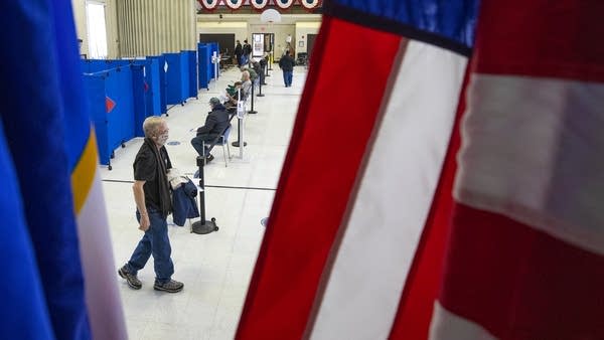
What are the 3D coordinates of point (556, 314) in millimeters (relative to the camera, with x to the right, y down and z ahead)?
(310, 176, 591)

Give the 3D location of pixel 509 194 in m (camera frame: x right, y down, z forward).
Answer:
(0.26, 0.03, 0.62)

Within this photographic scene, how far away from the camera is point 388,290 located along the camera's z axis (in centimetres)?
101

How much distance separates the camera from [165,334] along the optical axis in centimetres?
397

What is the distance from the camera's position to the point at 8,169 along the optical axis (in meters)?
0.53

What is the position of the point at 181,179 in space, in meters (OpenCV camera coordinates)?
(-1.16, 0.09, 4.67)

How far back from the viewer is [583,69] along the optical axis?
1.81 feet

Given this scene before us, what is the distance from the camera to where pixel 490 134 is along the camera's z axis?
0.60 meters

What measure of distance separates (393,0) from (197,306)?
405 centimetres

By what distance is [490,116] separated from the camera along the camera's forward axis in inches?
23.5

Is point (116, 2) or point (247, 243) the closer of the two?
point (247, 243)

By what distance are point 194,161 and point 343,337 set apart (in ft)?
26.5

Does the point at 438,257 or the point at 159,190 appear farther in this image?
the point at 159,190

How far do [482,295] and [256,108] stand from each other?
14175 mm

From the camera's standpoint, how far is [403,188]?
3.13 ft

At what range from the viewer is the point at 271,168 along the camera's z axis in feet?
28.2

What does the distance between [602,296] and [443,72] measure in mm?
468

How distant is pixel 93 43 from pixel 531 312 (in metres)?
20.2

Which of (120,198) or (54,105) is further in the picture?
(120,198)

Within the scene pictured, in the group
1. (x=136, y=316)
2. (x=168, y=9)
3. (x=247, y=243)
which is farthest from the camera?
(x=168, y=9)

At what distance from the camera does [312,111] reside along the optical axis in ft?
2.88

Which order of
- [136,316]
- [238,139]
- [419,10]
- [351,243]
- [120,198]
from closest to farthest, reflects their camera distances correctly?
[419,10] → [351,243] → [136,316] → [120,198] → [238,139]

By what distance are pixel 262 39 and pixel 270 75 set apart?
753 cm
